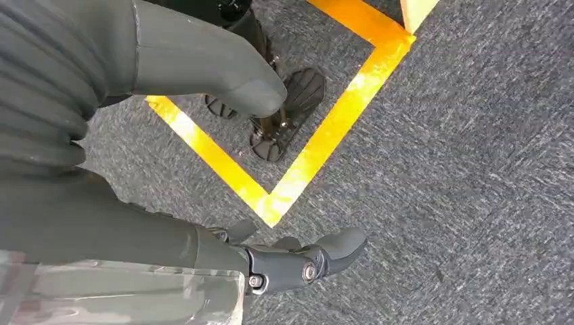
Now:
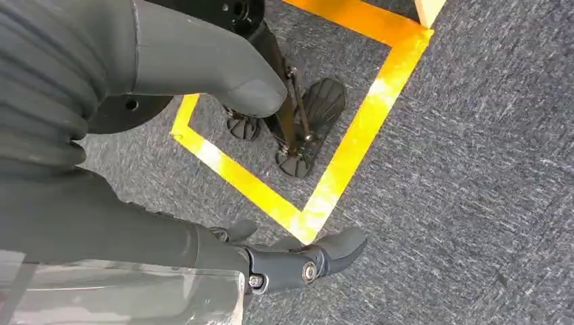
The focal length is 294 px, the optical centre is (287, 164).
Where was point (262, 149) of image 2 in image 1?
[237, 128]
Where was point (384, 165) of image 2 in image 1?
[352, 160]
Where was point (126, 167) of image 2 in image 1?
[96, 128]
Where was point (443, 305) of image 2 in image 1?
[387, 293]
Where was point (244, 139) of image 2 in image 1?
[221, 117]
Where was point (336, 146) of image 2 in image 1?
[309, 136]
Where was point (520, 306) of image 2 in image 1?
[450, 299]
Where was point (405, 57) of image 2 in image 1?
[386, 59]
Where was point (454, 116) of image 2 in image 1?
[422, 122]
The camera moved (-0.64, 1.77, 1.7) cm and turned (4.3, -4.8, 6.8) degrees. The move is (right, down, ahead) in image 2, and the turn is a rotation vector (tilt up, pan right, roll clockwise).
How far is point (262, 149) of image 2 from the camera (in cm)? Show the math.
Match in image 1: (237, 128)
Lens distortion: small
With the camera's turn undone = (237, 128) rotated by (-4.3, 4.8, -6.8) degrees = (260, 155)
Parallax in y = 155 - 149 = 6 px, too small to triangulate
Depth by eye ≈ 78.1 cm
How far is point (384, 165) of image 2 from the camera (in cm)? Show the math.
Match in image 1: (352, 160)
Lens distortion: small
With the camera's turn undone = (352, 160) rotated by (-4.3, 4.8, -6.8) degrees = (379, 173)
Parallax in y = 173 - 165 = 8 px, too small to triangulate
Depth by eye ≈ 62.3 cm
